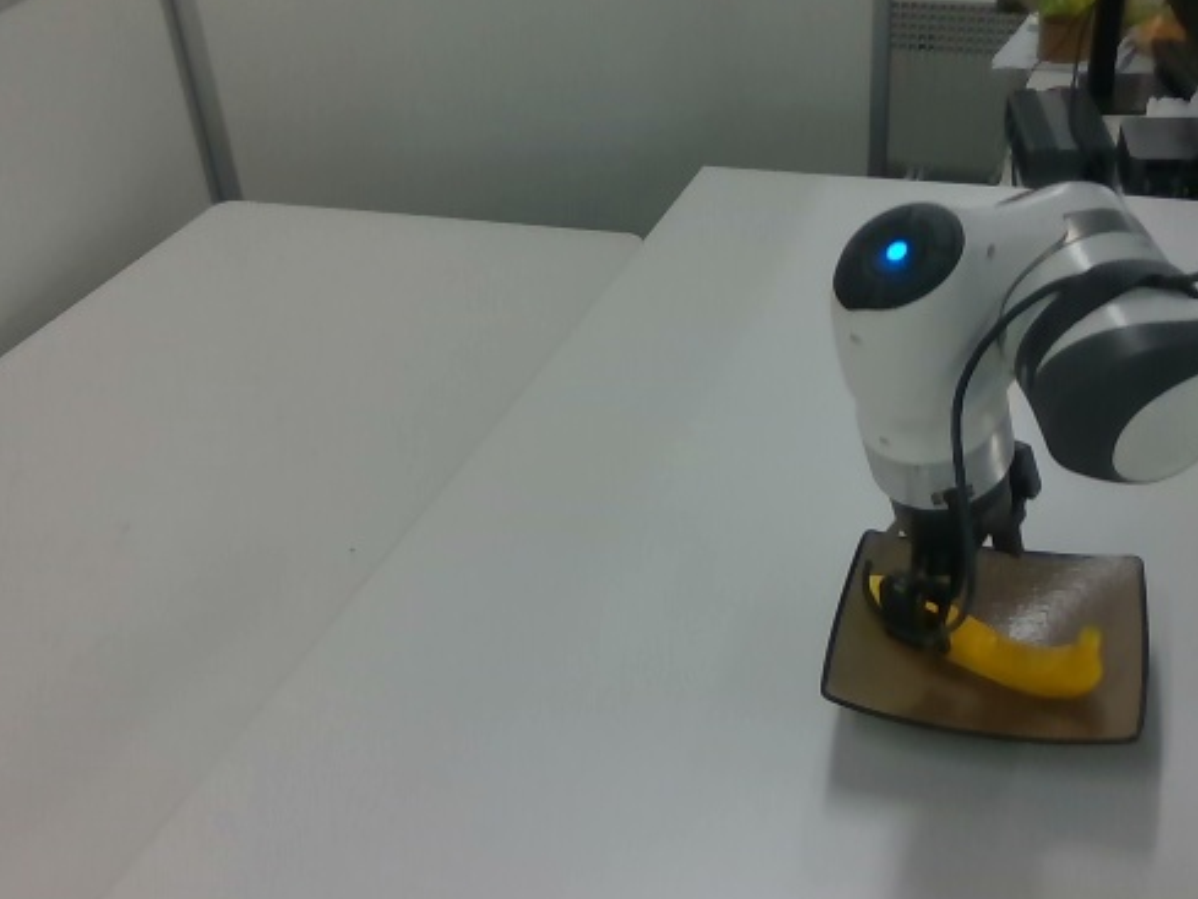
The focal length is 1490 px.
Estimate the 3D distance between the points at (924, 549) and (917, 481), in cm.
8.8
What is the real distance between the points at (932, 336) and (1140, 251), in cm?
11.8
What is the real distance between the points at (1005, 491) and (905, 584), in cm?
8.6
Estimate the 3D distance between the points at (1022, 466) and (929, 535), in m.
0.105
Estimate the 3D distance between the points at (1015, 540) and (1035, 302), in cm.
29.0
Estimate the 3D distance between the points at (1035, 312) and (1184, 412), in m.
0.095
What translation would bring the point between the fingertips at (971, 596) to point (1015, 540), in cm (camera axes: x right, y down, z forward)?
2.8, -3.9, -1.1
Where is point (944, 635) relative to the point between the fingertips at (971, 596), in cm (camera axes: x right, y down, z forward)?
-2.7, 2.6, -3.8
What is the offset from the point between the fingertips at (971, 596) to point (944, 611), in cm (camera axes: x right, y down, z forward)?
-3.2, 0.9, -5.9
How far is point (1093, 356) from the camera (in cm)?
74.2
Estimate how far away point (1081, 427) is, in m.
0.748
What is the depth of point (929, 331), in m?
0.770
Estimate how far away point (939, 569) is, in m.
0.960
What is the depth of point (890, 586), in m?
0.956
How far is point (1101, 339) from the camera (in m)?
0.744
